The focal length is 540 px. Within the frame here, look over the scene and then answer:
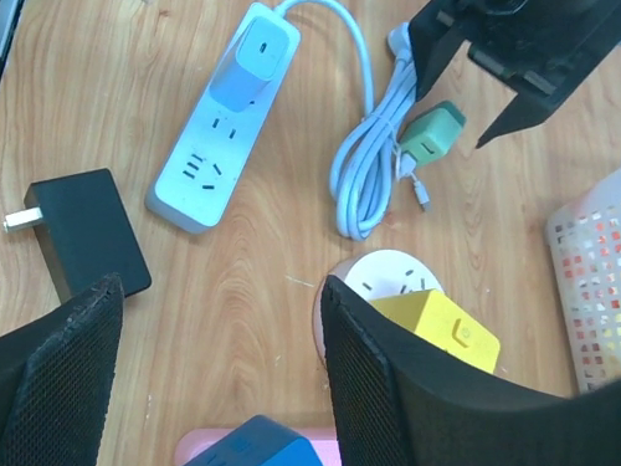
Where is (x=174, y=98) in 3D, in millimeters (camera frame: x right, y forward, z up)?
(-92, 350, 90)

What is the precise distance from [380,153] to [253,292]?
0.15m

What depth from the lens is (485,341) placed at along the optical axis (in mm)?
323

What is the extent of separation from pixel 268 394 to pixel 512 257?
0.887 ft

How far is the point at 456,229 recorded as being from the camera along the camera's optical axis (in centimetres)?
46.8

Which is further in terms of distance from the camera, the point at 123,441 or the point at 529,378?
the point at 529,378

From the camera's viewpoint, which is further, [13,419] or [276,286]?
[276,286]

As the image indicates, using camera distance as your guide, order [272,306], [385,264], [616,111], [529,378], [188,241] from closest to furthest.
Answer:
[188,241]
[272,306]
[385,264]
[529,378]
[616,111]

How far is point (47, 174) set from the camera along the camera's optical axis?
29.2cm

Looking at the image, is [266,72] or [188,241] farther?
[188,241]

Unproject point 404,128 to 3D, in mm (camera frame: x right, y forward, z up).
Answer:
(78, 463, 88)

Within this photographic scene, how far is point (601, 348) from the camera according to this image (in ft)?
1.52

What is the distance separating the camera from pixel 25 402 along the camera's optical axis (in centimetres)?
7.8

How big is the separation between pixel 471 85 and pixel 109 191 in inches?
15.05

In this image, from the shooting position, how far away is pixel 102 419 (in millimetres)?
122

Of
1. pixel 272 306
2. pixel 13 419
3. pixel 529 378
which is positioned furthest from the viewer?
pixel 529 378

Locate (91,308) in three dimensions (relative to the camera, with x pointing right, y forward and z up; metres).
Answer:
(-0.048, 0.113, -0.017)

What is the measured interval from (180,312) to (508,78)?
0.24 m

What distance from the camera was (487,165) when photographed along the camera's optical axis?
51.2cm

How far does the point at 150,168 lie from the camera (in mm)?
328

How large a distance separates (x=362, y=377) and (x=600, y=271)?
17.03 inches

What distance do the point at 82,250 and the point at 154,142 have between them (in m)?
0.10

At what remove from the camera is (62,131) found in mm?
303
